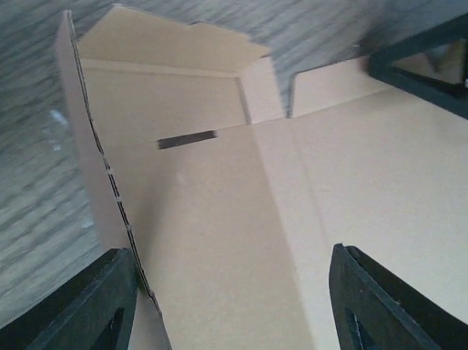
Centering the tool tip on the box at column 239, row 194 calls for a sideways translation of 0.4cm to the right.
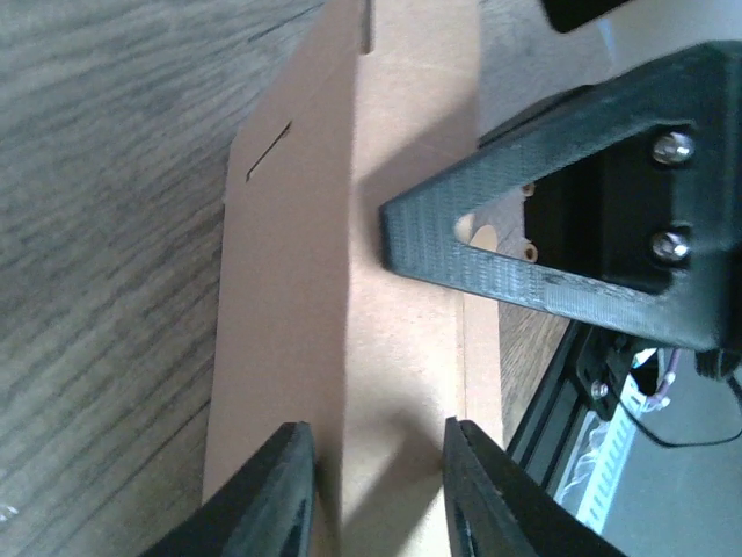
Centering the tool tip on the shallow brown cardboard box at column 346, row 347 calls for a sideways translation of 0.7cm to the left.
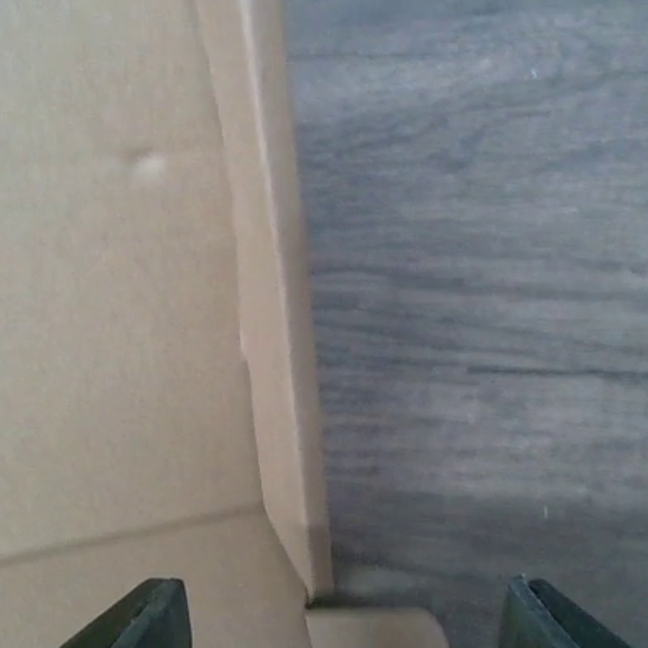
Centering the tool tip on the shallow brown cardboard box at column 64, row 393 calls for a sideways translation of 6.0cm to the left.
